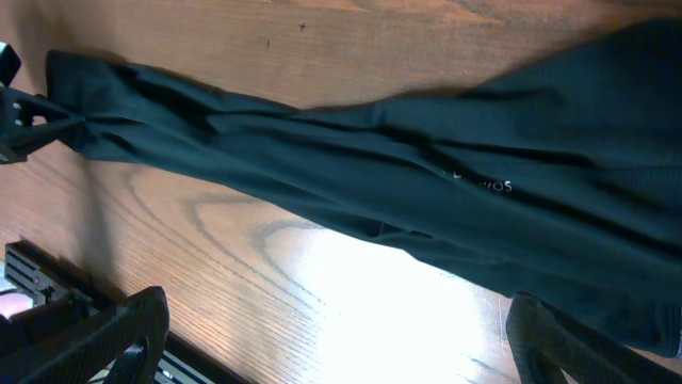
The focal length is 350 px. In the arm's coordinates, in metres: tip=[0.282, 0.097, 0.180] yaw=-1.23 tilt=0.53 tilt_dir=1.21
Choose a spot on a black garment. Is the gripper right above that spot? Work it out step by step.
Black garment: at (513, 179)
Spot straight below the gripper: (435, 217)
Error right in the picture ≈ 0.050 m
Error up in the picture ≈ 0.030 m
Picture right, in the arm's axes = (cos(yaw), sin(yaw)) = (cos(-1.23), sin(-1.23)) = (0.334, -0.942)
Picture up, in the arm's axes = (-sin(yaw), cos(yaw)) = (0.942, 0.334)
Move = error right × picture right + error up × picture up = 0.050 × (0.334, -0.942) + 0.030 × (0.942, 0.334) = (0.045, -0.037) m
Target = tip + move = (0.282, 0.097) + (0.045, -0.037) = (0.327, 0.060) m
Length of the move = √(0.045² + (-0.037)²) = 0.058 m
Lined up (within 0.02 m)? 0.058 ≥ 0.02, so no
